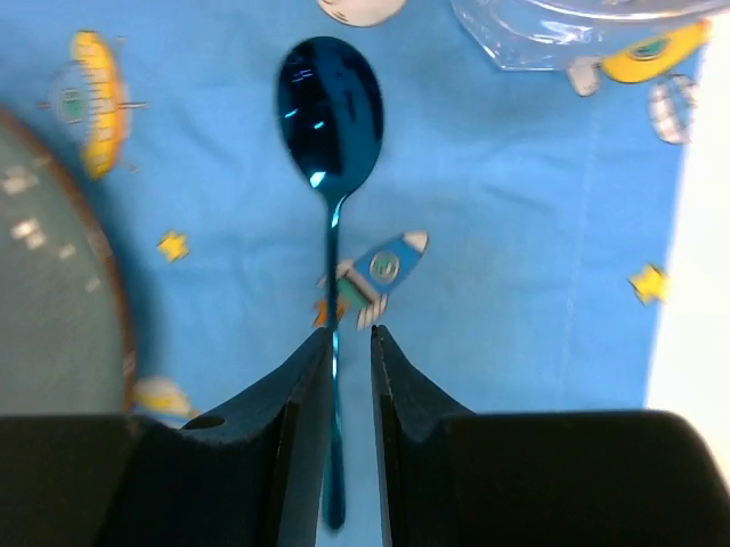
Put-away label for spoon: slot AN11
what depth is pixel x=191, y=162 at
[millimeters] Roughly is fine.
183
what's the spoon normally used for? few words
Eating or stirring food
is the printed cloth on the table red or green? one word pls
Blue
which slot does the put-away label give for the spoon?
The label says slot AN11.
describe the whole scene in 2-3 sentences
A shiny dark blue spoon lies on a blue cloth printed with rockets, stars and other space designs. Part of a grey-green round item with a brown rim is at the left, and a clear container is at the top right. Two black gripper fingers reach in from the bottom edge.
